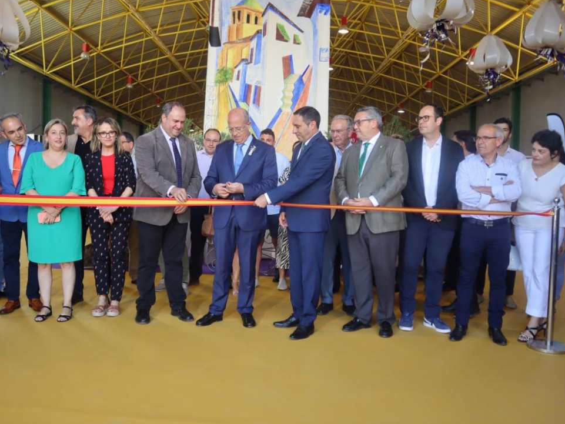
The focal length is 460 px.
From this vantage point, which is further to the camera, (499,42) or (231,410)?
(499,42)

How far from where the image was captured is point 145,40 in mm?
16651

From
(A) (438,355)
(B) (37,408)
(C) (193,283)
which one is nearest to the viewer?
(B) (37,408)

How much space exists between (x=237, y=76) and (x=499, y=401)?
5.81 metres

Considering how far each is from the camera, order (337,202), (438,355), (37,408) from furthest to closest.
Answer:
(337,202) > (438,355) > (37,408)

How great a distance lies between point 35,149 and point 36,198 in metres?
1.02

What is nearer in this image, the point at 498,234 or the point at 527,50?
the point at 498,234

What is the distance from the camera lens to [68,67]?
55.7 feet

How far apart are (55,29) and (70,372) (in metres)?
14.0

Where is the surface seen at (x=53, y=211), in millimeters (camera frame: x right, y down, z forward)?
(-1704, -4, 3384)

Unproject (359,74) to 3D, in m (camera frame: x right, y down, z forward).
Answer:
(3.51, -6.29, 21.36)

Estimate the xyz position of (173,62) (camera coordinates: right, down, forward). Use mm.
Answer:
(-4446, -6061, 18698)

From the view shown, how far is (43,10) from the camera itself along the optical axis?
11.9 m

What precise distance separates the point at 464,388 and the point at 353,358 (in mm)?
657

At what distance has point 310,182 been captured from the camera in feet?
10.8

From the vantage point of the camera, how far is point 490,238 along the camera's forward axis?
3.28 m

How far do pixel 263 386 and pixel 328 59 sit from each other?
577cm

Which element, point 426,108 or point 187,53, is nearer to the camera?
point 426,108

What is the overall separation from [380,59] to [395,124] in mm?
13308

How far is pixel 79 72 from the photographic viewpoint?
17.3 meters

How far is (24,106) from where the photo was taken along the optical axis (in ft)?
51.7

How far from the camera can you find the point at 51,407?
2073mm

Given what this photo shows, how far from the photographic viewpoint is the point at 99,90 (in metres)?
19.1
